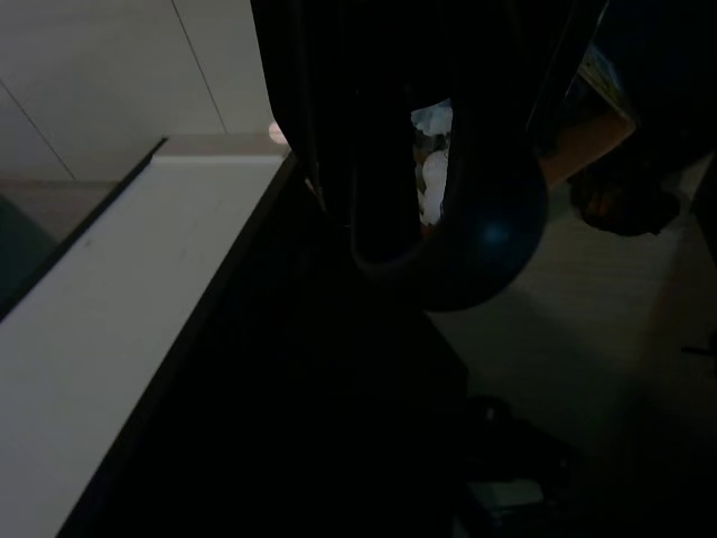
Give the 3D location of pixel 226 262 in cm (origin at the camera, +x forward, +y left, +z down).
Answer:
(60.7, 18.5, -1.9)

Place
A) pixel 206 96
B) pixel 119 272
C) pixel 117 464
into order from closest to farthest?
pixel 117 464 → pixel 119 272 → pixel 206 96

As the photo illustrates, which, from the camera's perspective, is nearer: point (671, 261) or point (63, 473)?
point (63, 473)

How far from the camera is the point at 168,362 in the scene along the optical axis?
502 millimetres

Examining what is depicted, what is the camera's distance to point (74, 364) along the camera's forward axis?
52.6cm

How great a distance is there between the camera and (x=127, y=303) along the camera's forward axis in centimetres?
59.3

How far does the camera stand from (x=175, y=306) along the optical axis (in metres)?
0.57

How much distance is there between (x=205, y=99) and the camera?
0.81 meters

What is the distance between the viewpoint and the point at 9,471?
43.7cm

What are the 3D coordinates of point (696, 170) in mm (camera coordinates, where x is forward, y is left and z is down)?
(691, -537, -169)

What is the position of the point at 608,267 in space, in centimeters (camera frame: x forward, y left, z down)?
(84.8, -48.6, -1.8)

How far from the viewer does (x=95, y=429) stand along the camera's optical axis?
1.495 ft

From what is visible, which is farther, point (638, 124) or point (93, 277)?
point (93, 277)

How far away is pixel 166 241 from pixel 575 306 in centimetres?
81.3

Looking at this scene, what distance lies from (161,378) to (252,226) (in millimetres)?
261

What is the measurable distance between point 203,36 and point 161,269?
15.98 inches

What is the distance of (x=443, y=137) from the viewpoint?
0.64m

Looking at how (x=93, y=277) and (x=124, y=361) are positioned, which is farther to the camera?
(x=93, y=277)

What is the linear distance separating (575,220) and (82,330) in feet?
2.66

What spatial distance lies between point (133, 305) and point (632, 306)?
925 mm

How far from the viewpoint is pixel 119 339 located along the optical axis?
54.6 centimetres

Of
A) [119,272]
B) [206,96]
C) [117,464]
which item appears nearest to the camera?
[117,464]

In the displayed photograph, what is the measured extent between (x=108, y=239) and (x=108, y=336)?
22.5 cm
